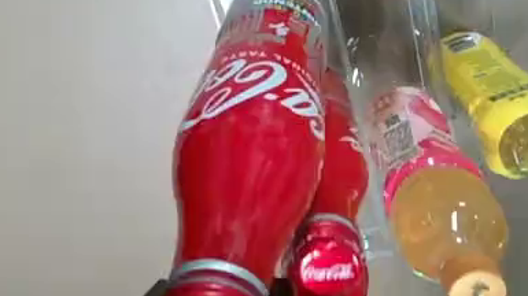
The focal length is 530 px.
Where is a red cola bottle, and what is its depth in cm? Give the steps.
Position in the image: (248, 139)
Edge pixels: (172, 167), (308, 211)
Size in pixels = sqrt((308 - 172)^2 + (211 - 167)^2) = 143 px
Physical size ≈ 4.4 cm
Depth = focal length * physical size / size in pixels = 530 * 4.4 / 143 = 16.3 cm
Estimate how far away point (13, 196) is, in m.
0.626
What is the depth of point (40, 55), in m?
0.545
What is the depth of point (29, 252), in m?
0.662
